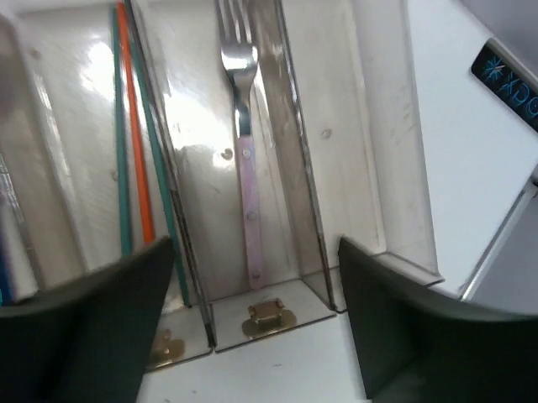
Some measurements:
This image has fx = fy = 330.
Distance from the fingertips to the orange chopstick located at [148, 230]: 118 millimetres.
Measured against the claw, the utensil located at [238, 45] lies left.
The along-axis distance from the fingertips to the utensil located at [238, 45] works out to 155 millimetres.
